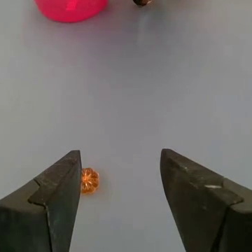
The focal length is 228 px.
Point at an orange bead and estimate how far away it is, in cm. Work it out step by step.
Location: (88, 180)
Edge pixels: (90, 168), (90, 193)
Size in pixels = 193 - 168 = 25 px
Actual size ~ 2.2 cm
Distance from the camera = focal length * actual size / size in pixels = 228 * 2.2 / 25 = 20.1 cm
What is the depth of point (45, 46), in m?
0.283
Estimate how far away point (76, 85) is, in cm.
25.4
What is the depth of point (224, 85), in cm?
23.9
